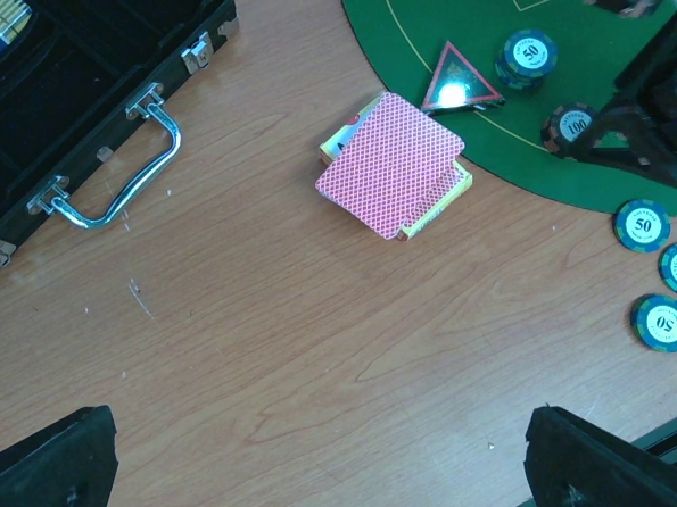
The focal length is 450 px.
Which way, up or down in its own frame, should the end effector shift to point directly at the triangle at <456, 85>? up
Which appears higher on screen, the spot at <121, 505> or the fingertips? the fingertips
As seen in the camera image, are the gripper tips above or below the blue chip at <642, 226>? below
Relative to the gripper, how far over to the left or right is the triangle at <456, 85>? 10.3cm right
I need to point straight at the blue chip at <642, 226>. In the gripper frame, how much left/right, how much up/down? 23.6cm right, 3.2cm down
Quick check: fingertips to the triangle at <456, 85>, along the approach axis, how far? approximately 29.3cm
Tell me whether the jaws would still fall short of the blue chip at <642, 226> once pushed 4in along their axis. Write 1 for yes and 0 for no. 1
